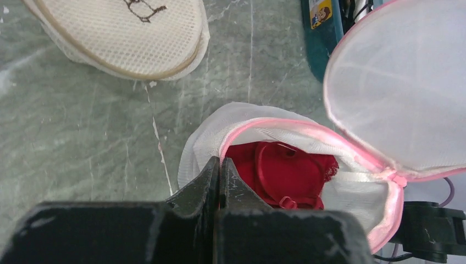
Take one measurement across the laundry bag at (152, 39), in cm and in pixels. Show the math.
True size ≈ 16.4 cm
Edges: (52, 39), (208, 39)
Size in pixels = 208 - 52 = 156 px
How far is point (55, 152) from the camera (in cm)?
19.5
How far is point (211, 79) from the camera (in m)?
0.31
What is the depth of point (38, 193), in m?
0.18
